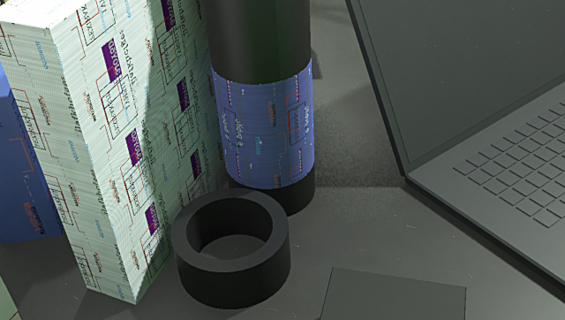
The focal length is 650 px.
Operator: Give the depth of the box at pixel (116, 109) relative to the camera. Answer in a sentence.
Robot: The box at pixel (116, 109) appears at a camera distance of 0.476 meters.
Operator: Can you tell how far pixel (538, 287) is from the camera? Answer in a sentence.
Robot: The z-distance from the camera to pixel (538, 287) is 0.557 meters.
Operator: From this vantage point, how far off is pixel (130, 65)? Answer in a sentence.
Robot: From the viewpoint of this photo, pixel (130, 65) is 0.481 meters away.
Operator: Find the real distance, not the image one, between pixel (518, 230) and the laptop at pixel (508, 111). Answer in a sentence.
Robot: The distance separating pixel (518, 230) and the laptop at pixel (508, 111) is roughly 0.182 meters.
